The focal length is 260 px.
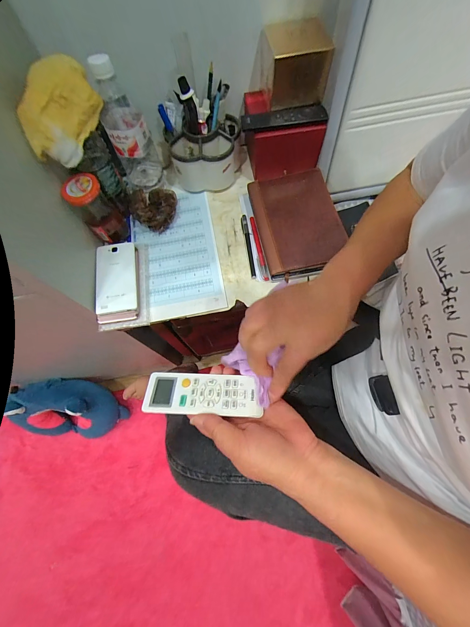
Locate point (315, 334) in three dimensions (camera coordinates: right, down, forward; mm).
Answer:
(80, 21, 258)

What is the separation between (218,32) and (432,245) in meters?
0.471

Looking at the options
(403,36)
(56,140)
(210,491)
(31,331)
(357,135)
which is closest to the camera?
(210,491)

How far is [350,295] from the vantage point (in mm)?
278

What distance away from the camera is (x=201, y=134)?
1.556ft

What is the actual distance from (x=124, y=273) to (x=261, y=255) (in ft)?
0.830

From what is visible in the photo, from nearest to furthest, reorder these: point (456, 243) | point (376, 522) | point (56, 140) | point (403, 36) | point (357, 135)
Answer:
point (456, 243) < point (376, 522) < point (56, 140) < point (403, 36) < point (357, 135)

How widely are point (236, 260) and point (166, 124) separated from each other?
0.973 ft

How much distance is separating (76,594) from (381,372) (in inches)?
45.66

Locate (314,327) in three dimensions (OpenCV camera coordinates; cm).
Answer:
(8.0, 1.4, 25.7)

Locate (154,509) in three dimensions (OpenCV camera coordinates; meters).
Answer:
(-0.260, 0.635, 0.836)

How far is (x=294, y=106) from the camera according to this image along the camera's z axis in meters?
0.474

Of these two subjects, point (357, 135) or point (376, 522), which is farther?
point (357, 135)

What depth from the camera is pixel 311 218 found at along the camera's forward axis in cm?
47.7

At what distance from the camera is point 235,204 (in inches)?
21.19

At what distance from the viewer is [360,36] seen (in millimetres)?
376

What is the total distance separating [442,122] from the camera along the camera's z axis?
499 mm

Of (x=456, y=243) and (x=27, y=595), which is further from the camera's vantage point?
(x=27, y=595)

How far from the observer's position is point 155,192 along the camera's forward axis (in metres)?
0.510

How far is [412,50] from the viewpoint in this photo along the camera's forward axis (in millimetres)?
415

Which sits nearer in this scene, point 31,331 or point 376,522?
point 376,522

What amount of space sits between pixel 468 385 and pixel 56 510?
1.231 metres

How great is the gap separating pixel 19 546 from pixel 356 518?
1.208m
